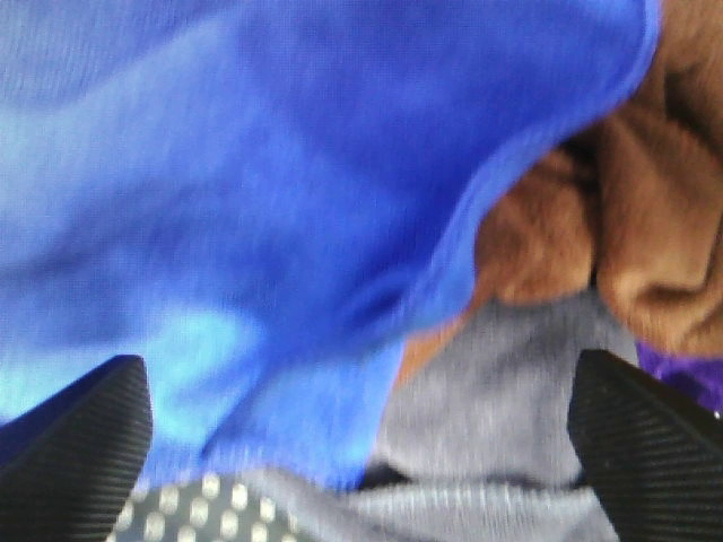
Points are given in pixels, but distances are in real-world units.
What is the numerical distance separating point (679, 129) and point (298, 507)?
152 millimetres

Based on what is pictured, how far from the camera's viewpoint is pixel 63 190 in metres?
0.13

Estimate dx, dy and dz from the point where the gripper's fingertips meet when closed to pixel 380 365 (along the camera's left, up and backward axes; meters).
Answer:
(-0.005, 0.004, -0.009)

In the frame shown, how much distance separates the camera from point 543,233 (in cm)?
14.7

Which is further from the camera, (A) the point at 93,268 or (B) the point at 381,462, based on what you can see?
(B) the point at 381,462

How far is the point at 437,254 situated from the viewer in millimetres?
103

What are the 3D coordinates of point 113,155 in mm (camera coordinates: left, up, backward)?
(57, 21, -130)

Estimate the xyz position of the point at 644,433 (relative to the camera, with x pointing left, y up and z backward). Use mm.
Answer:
(-48, -32, -95)

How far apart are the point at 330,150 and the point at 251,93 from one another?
0.02 meters

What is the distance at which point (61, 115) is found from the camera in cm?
12.5

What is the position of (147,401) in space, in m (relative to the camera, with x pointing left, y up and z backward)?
(0.045, -0.033, -0.120)

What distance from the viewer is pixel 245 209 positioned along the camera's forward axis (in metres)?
0.14

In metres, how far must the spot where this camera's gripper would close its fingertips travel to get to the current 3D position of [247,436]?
0.03

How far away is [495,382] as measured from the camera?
154mm

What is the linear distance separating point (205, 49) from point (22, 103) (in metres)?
0.04

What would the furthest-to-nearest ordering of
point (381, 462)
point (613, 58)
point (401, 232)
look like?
point (381, 462) → point (401, 232) → point (613, 58)

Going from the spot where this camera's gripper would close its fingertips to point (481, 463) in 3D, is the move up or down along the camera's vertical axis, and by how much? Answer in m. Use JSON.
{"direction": "down", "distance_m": 0.028}

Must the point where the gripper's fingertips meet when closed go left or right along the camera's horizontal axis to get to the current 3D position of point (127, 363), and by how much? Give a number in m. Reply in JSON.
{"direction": "left", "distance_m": 0.045}

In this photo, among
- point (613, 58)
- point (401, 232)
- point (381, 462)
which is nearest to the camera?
point (613, 58)

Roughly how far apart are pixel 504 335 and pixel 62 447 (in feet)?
0.36

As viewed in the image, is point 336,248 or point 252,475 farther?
point 252,475

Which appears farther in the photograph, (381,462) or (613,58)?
(381,462)

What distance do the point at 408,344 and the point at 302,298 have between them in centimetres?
3.1

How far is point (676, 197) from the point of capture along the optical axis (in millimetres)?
137

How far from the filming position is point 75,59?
122 millimetres

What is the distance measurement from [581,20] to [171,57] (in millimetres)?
87

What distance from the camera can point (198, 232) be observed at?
142mm
